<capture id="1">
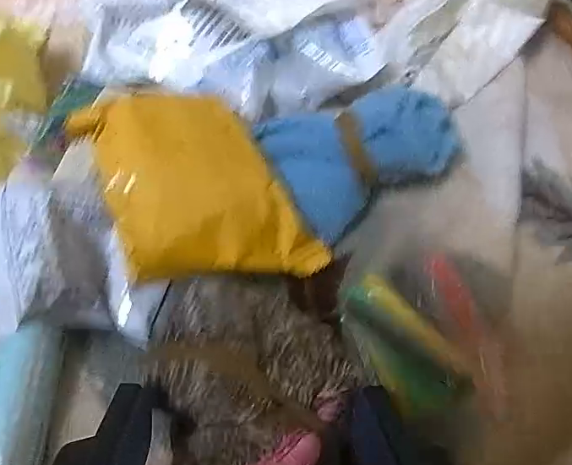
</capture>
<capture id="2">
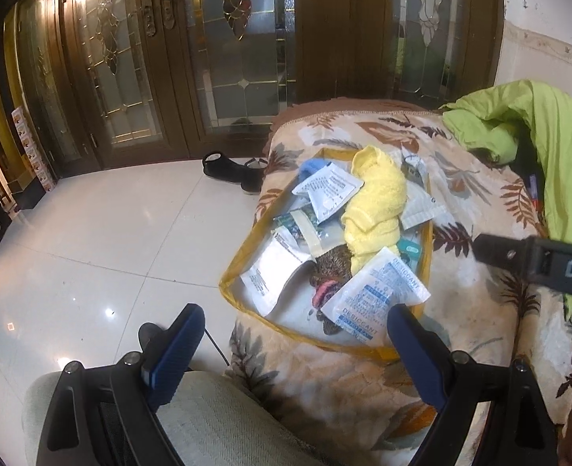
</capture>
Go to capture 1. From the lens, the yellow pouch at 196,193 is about 157 millimetres away.
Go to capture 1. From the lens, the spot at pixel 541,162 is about 194 millimetres away.
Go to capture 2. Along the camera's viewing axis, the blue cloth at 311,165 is 329 millimetres out.
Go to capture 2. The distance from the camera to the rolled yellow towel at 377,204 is 231 millimetres.
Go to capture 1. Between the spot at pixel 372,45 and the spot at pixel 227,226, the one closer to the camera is the spot at pixel 227,226.
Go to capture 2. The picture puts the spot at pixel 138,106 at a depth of 1090 millimetres.
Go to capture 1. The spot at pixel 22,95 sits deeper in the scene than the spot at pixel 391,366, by 68 millimetres.
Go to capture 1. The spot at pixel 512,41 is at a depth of 217 millimetres.
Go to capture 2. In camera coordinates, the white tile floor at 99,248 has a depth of 888 millimetres.
